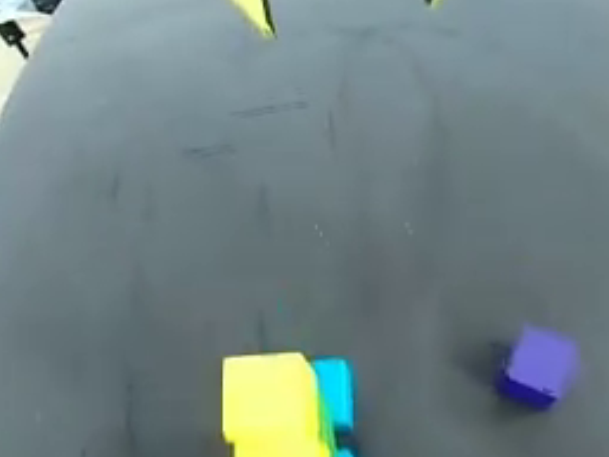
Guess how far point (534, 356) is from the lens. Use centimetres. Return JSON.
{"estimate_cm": 21.7}
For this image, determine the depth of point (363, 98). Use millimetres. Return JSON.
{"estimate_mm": 361}
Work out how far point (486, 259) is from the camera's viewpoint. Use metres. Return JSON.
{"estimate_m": 0.280}
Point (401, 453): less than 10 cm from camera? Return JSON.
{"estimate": false}
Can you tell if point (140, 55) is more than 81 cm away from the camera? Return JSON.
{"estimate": false}
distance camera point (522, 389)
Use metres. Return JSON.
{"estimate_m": 0.218}
